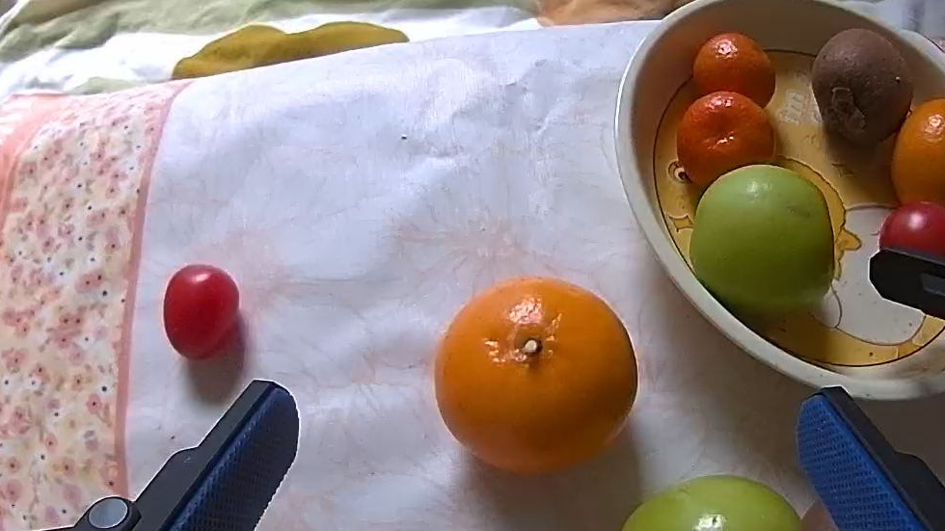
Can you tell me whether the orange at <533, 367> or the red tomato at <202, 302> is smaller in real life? The red tomato.
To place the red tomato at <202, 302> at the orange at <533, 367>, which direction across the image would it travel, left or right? Right.
